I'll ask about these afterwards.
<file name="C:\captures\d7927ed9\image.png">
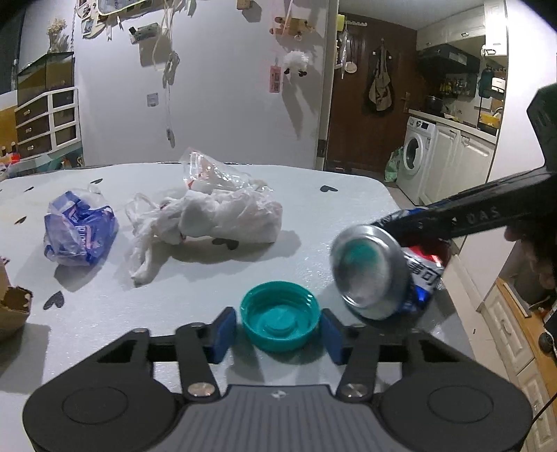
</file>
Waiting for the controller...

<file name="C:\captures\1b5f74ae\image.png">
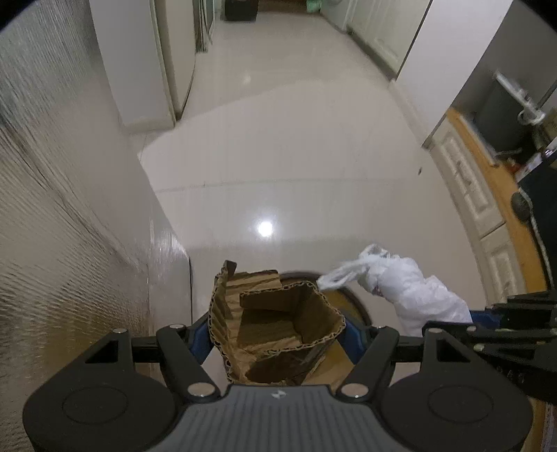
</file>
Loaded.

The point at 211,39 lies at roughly 1185 mm from the camera.
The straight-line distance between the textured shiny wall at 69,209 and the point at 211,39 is 1715 mm.
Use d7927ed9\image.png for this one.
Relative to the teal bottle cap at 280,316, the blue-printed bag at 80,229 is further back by 48 mm.
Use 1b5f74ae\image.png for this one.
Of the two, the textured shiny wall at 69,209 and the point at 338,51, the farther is the point at 338,51.
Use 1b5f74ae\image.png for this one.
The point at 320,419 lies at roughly 49 mm from the camera.
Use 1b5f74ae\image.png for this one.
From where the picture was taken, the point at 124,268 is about 226 mm away.
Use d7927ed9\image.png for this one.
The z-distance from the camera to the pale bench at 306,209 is 311 mm.
